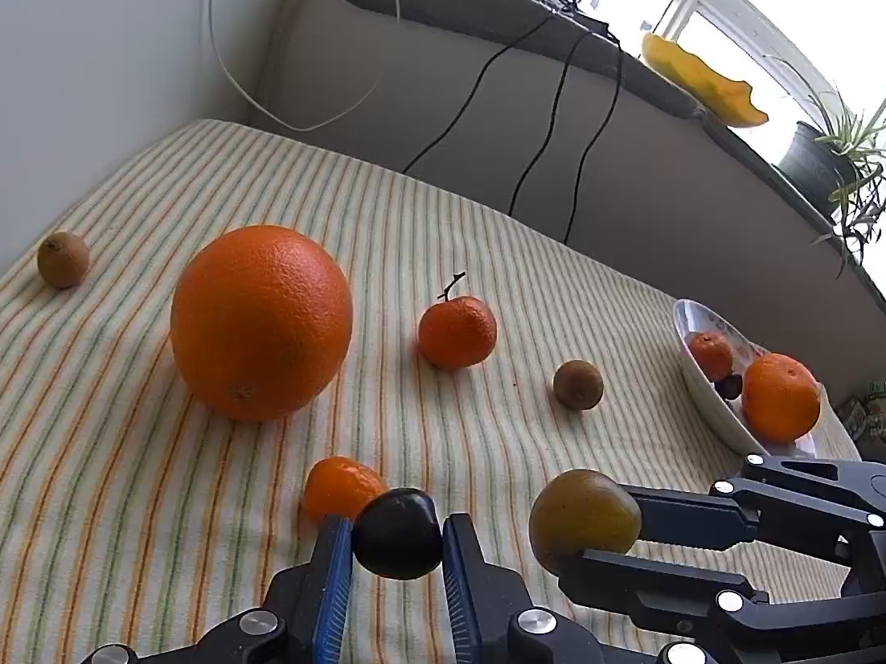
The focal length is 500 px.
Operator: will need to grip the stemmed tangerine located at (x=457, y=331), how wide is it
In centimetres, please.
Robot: 3.5 centimetres.
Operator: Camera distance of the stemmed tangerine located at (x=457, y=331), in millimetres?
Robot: 215 millimetres.
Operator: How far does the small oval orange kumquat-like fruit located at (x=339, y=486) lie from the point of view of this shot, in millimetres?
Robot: 148 millimetres.
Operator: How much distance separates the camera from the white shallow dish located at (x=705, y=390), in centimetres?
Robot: 27.4 centimetres.
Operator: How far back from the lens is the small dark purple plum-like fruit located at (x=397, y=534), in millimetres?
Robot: 118 millimetres.
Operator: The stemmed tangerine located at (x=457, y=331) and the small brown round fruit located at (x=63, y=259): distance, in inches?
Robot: 7.0 inches.
